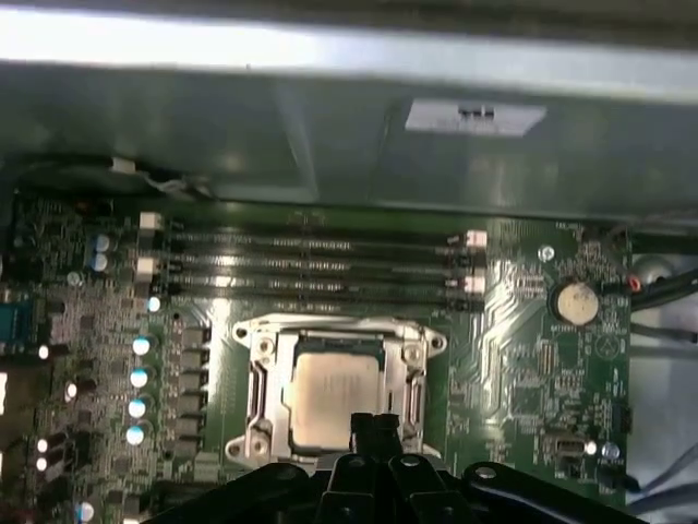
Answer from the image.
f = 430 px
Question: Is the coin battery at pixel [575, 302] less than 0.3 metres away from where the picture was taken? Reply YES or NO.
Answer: YES

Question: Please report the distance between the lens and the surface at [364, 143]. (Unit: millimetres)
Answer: Depth: 124 millimetres.

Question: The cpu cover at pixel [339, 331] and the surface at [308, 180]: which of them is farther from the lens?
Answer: That would be the cpu cover at pixel [339, 331].

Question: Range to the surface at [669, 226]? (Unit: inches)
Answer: I'd say 8.5 inches.

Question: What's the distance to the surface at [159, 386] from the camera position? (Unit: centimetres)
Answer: The depth is 20.6 centimetres.

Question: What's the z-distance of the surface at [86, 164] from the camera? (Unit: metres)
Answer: 0.157 metres or so.

